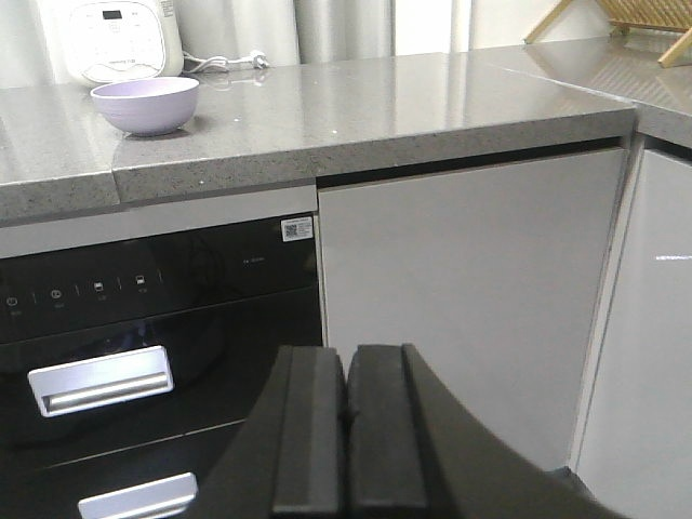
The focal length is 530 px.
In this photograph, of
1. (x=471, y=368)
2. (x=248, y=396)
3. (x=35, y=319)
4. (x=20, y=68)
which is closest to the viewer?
(x=35, y=319)

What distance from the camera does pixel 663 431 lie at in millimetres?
834

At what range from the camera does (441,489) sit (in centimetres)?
7.0

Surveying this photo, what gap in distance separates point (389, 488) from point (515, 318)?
2.764 ft

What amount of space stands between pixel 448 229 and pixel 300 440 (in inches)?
27.41

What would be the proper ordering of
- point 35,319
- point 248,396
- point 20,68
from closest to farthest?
point 35,319
point 248,396
point 20,68

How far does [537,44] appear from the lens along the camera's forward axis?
4.353 feet

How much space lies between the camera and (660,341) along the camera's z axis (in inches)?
31.89

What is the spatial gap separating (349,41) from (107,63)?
1.813 ft

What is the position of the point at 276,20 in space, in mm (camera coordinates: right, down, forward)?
(-153, -482, 1170)

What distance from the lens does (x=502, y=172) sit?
2.446ft

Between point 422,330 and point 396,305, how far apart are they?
6.9cm

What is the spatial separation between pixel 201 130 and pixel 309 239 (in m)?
0.21

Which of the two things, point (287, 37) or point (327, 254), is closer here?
point (327, 254)

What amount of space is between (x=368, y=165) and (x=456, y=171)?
5.22 inches

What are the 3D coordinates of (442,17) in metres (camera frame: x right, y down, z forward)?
(0.223, -0.524, 1.263)

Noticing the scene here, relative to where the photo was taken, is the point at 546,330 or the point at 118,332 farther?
the point at 546,330

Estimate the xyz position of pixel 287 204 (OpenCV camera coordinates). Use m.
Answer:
(-0.076, -0.047, 0.677)

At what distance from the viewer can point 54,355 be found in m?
0.68

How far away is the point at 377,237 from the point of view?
2.410 feet

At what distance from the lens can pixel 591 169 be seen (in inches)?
31.08

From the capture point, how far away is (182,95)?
67.7cm

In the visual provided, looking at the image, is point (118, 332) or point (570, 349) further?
point (570, 349)
